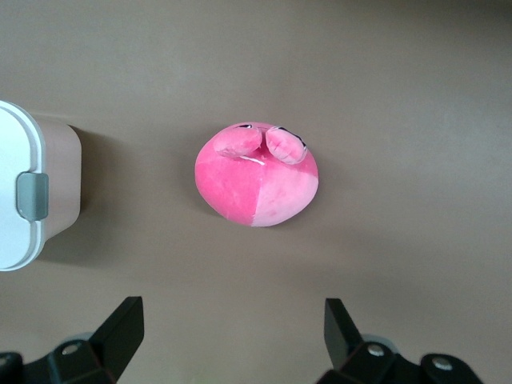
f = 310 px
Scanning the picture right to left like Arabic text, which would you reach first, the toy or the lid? the toy
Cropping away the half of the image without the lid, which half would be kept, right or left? left
